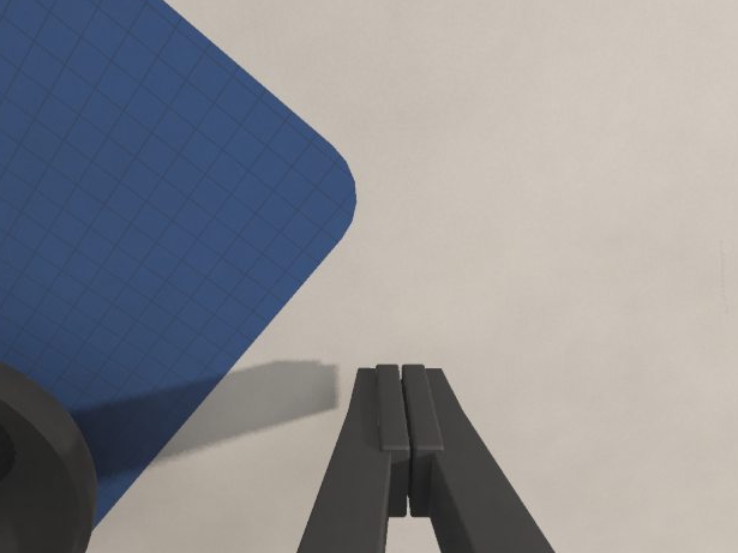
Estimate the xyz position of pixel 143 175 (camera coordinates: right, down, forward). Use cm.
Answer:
(-5.9, -2.6, 12.1)

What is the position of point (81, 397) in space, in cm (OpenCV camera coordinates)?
(-9.0, 3.8, 14.4)

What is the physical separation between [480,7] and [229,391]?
12.6 centimetres

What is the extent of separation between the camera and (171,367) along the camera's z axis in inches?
5.55

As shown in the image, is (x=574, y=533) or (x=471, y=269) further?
(x=574, y=533)

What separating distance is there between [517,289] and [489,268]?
11 millimetres

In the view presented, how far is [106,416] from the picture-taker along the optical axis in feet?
0.48

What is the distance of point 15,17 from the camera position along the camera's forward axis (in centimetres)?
10.9

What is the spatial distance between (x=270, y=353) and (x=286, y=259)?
1.20 inches

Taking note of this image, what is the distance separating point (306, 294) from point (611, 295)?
88 mm

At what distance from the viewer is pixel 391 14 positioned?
0.357 feet

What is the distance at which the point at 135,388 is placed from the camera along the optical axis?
0.470ft

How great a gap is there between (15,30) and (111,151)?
0.03 meters

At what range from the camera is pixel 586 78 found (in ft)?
0.37

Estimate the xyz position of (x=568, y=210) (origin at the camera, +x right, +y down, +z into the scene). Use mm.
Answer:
(54, -18, 125)

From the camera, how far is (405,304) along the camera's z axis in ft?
0.44

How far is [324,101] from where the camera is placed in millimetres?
115

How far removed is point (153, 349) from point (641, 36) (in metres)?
0.15

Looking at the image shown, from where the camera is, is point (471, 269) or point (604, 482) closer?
point (471, 269)

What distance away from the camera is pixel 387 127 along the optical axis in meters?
0.12
